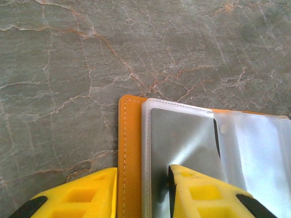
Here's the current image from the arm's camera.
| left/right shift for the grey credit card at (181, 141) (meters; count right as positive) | +0.022 |
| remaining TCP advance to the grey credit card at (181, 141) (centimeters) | 2.0 |
